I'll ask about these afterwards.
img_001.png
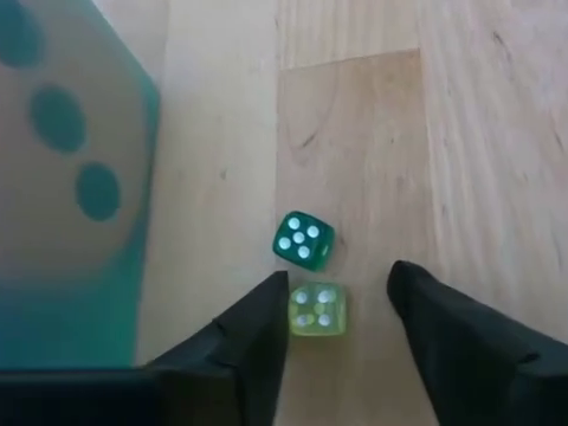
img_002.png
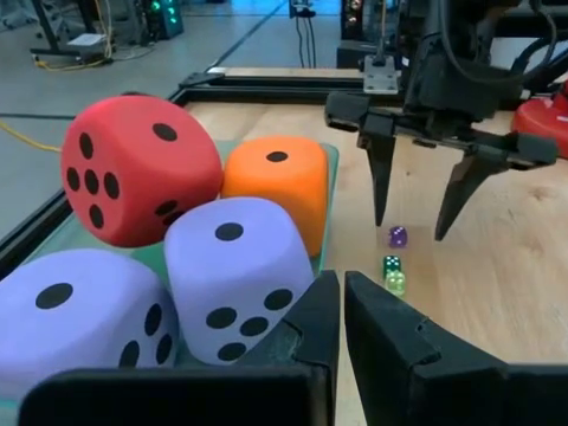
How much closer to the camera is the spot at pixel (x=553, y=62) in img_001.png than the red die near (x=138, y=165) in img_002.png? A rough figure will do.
124 millimetres.
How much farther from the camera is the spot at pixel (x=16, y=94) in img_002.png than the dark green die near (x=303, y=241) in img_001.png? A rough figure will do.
3044 millimetres.
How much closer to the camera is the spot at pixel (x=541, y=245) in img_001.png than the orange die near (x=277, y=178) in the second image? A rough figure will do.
172 millimetres.
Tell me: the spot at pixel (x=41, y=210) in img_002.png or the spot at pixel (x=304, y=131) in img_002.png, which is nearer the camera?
The spot at pixel (x=41, y=210) in img_002.png.
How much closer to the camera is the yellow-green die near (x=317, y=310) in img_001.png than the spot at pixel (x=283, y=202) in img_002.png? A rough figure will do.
166 millimetres.
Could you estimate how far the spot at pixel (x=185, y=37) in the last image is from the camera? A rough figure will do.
4321 millimetres.
